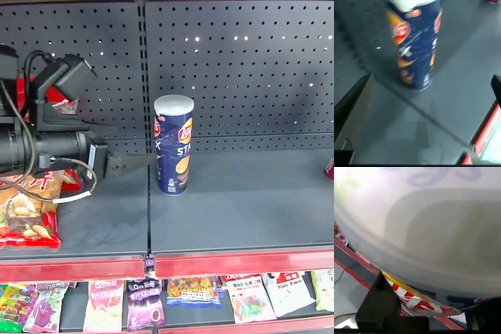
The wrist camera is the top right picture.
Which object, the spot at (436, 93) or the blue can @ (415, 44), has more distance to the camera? The spot at (436, 93).
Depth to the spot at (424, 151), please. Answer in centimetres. 26.7 centimetres.
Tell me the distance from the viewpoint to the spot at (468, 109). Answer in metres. 0.304 metres.
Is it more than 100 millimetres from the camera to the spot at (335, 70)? Yep.
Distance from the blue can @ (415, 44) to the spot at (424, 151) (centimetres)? 18.2 centimetres.
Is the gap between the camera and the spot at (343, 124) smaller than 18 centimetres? Yep.
